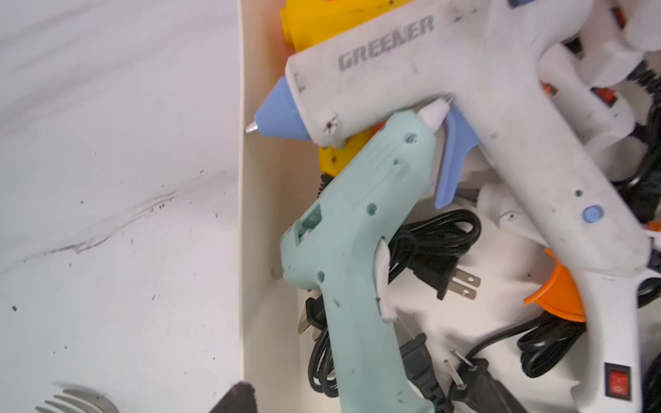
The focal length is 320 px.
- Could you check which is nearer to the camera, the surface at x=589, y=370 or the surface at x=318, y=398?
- The surface at x=589, y=370.
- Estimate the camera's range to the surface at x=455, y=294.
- 7.9 inches, roughly.
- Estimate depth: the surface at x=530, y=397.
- Roughly 7.3 inches.
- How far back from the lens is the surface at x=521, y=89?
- 5.1 inches.
